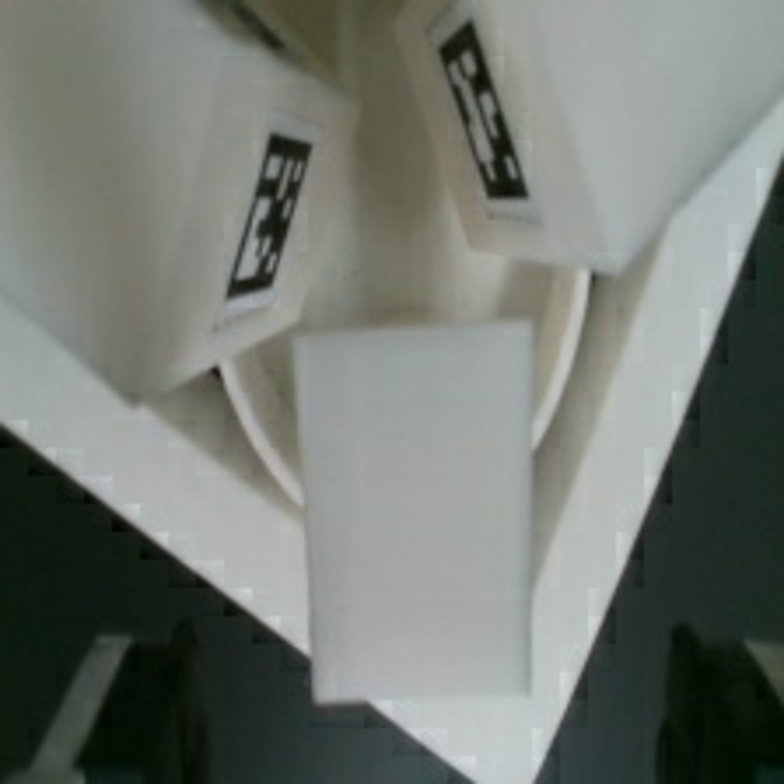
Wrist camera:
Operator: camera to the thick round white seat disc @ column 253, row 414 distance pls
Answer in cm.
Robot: 14.4
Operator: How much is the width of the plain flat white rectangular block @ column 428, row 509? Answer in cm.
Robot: 3.4
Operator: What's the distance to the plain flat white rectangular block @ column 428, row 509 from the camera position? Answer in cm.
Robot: 8.3
